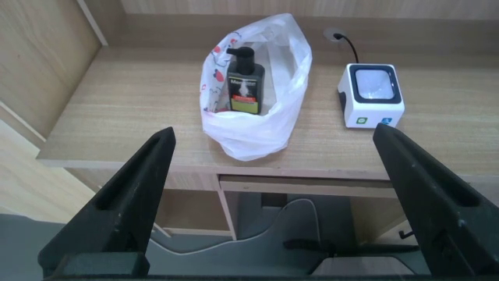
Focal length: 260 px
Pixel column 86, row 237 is 321 millimetres above the work surface.
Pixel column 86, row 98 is 0 millimetres above the work surface.
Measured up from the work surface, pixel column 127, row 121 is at 0 millimetres.
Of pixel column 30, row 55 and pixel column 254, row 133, pixel column 254, row 133 is lower.
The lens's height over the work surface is 395 millimetres.
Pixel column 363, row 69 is 66 millimetres above the work surface.
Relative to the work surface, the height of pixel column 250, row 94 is 58 millimetres.
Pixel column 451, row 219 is 317 millimetres above the work surface.
